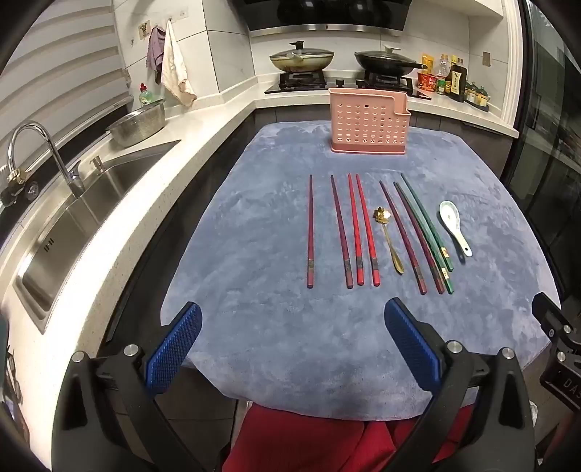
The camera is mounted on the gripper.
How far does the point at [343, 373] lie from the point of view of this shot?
Close to 19.6 centimeters.
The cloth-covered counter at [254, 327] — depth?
That's 24.3 centimeters.
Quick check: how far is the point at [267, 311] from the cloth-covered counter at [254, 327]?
2.6 centimeters
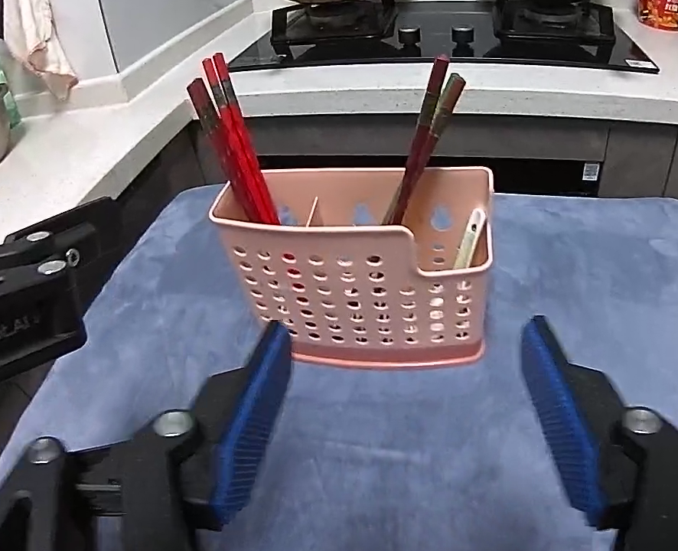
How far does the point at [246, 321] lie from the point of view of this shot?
Close to 43.5 centimeters.
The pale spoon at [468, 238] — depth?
That's 33.3 centimeters.
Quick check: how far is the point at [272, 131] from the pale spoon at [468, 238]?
49.7 centimeters
